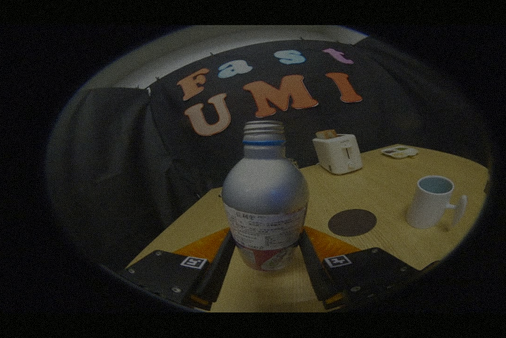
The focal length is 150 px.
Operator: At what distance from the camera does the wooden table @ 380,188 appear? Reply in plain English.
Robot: The camera is 11.6 inches from the wooden table @ 380,188.
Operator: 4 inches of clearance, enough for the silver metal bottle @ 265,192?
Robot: yes
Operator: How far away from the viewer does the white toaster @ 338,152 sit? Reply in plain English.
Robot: Around 17.6 inches.
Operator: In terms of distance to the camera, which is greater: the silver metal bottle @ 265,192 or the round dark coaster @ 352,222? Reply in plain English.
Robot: The round dark coaster is farther.
